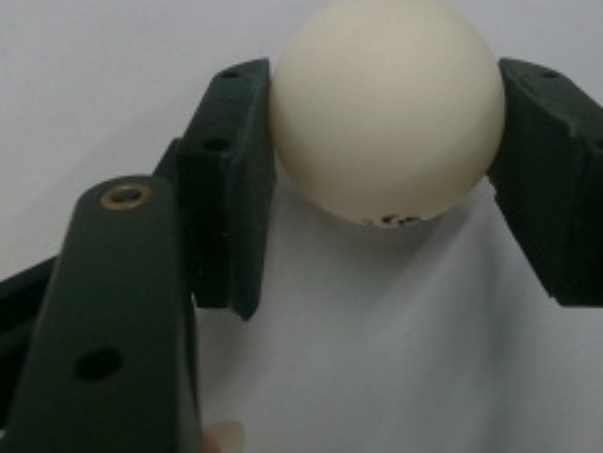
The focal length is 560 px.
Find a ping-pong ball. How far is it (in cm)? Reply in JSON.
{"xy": [386, 84], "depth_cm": 7.3}
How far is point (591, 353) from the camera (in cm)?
10.6
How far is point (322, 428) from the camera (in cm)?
9.3
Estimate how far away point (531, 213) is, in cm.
8.5
